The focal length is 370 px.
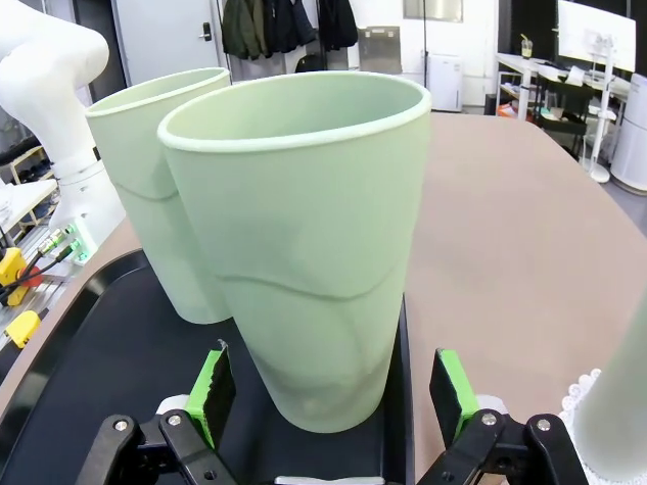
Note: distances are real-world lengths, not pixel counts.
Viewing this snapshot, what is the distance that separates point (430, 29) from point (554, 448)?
397.7 centimetres

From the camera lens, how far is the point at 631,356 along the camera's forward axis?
115 millimetres

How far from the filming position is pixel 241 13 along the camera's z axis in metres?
3.04

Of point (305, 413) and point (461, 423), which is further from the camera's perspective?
point (305, 413)

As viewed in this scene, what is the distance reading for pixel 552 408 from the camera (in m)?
0.17

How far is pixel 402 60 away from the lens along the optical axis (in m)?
3.46

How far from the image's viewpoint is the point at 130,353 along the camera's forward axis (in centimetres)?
22.9

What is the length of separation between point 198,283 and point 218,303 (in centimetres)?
2.4

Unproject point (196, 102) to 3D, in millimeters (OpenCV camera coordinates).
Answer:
(-47, -52, 125)

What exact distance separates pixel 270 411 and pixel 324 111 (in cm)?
15.8

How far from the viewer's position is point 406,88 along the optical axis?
0.12 meters

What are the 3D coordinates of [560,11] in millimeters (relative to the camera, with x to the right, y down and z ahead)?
(1578, -1563, 1764)

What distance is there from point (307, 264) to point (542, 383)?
0.18 meters

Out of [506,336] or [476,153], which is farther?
[476,153]

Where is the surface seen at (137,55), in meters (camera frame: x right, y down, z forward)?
(-2.090, -2.130, 3.458)

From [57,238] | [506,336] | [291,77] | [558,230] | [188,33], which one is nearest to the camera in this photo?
[291,77]

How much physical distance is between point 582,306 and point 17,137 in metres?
3.64

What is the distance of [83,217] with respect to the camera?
0.52 meters

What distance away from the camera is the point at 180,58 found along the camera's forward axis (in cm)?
350.8

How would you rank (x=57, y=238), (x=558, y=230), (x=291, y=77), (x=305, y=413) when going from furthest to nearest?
(x=57, y=238) → (x=558, y=230) → (x=305, y=413) → (x=291, y=77)

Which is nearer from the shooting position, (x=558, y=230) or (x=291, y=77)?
(x=291, y=77)

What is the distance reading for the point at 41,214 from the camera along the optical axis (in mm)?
2074

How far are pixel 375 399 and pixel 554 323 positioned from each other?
0.481 feet
